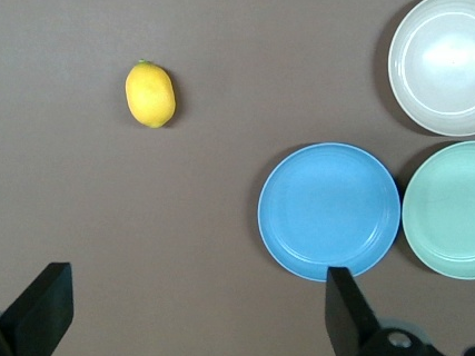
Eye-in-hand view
[INFO] jaw tip to the lemon distance: 409 mm
